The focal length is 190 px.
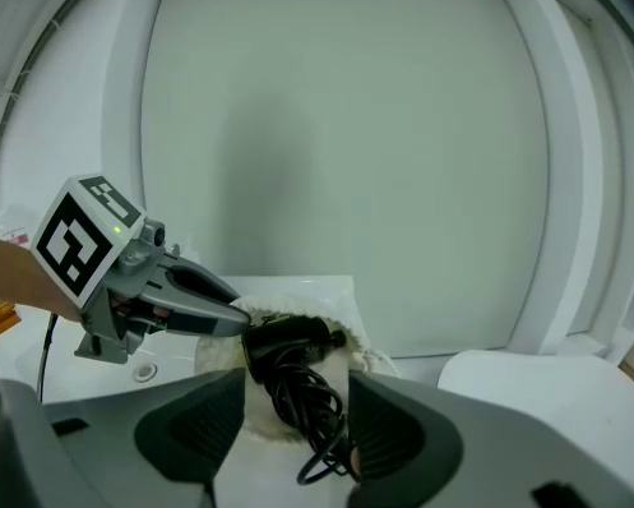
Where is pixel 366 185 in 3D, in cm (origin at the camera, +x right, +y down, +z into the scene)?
(14.6, -19.9, 55.3)

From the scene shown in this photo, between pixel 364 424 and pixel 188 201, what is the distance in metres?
0.753

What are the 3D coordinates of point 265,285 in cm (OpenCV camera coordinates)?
(-13.1, 8.0, 47.6)

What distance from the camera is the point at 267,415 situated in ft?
0.536

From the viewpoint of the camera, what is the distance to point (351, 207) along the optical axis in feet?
1.869

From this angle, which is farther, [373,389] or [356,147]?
[356,147]

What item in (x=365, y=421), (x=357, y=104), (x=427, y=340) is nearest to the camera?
(x=365, y=421)

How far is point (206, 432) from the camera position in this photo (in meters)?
0.049

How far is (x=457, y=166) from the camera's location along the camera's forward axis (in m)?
0.522

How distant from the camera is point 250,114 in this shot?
0.516 m

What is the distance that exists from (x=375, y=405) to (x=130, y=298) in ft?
0.546

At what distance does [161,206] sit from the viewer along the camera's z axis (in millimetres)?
594

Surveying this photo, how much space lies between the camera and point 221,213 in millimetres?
592

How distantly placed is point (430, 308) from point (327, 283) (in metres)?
0.433

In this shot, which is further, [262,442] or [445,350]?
[445,350]

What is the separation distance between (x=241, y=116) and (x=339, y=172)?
35.5 centimetres

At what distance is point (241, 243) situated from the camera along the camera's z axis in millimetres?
609
